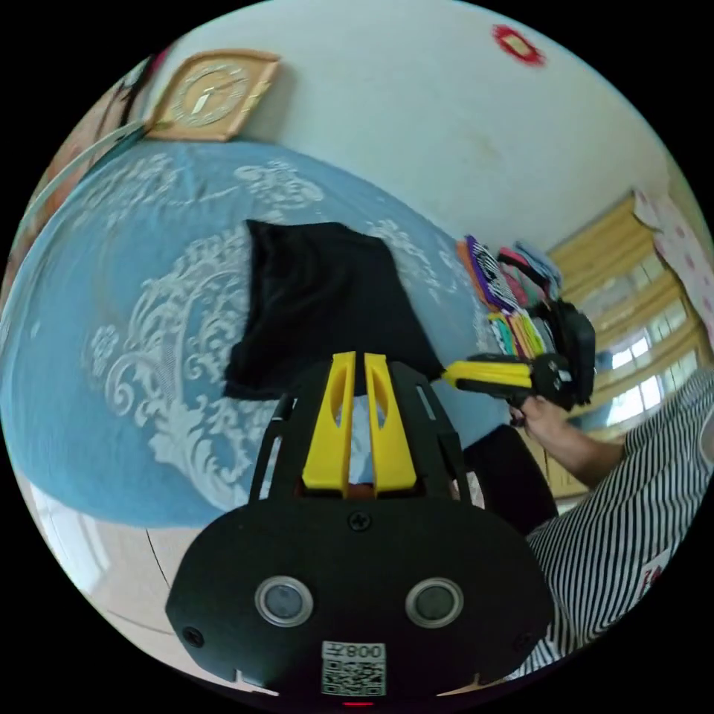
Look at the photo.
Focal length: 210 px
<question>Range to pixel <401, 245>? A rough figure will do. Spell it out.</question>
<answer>Seven hundred seventy-five millimetres</answer>
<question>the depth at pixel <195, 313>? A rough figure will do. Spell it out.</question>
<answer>Two hundred eighty-four millimetres</answer>
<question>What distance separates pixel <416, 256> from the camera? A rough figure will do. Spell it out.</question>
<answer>Eight hundred sixteen millimetres</answer>
